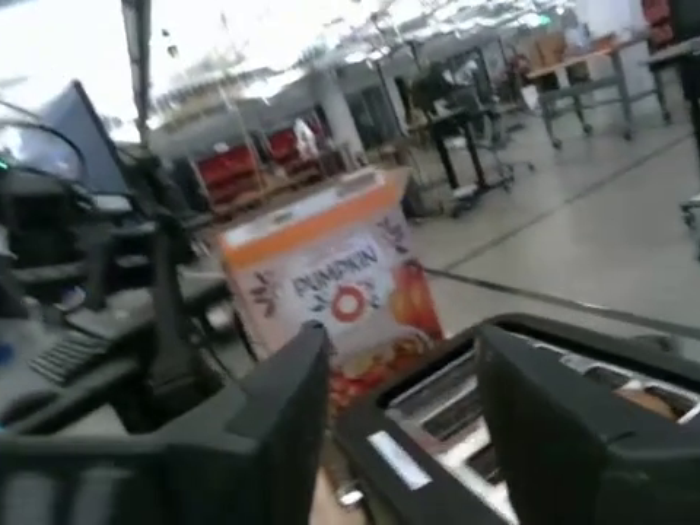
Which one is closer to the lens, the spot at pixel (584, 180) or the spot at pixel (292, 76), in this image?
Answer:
The spot at pixel (584, 180)
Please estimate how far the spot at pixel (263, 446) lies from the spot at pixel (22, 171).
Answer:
~0.52 meters
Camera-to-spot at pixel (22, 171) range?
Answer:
~0.46 meters
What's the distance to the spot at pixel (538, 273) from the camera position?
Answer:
~3.25 meters
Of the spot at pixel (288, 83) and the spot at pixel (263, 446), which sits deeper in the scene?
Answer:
The spot at pixel (288, 83)
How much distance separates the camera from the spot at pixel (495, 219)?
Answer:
~4.62 meters
